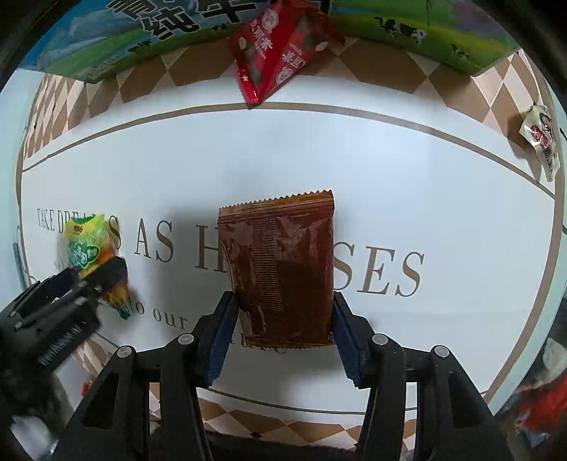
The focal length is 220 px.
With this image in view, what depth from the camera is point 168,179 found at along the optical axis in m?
0.12

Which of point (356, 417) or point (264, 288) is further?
point (356, 417)

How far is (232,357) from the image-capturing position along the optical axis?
0.14 m

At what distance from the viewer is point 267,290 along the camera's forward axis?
10.3 cm

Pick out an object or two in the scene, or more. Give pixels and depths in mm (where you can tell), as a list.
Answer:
- brown sachet (283, 269): 98 mm
- small wrapped sweet (540, 138)
- white tablecloth (407, 177): 103 mm
- milk carton box (106, 46)
- red triangular packet (273, 49)

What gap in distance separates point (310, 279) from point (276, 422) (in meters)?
0.17

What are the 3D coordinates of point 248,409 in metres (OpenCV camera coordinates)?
(-0.031, 0.157, 0.158)

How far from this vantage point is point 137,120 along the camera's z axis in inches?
4.71

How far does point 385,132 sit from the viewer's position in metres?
0.10

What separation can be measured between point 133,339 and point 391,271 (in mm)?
233

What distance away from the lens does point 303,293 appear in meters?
0.10

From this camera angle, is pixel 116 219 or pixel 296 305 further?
pixel 116 219

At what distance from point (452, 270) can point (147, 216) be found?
0.21 meters

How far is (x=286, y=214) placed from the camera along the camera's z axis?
0.302 ft

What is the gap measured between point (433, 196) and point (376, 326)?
87mm

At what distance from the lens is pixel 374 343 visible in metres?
0.07

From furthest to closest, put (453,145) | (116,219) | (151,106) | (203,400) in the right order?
(203,400) → (116,219) → (151,106) → (453,145)

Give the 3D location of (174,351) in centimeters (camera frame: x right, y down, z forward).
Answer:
(-3.8, 3.9, 6.3)
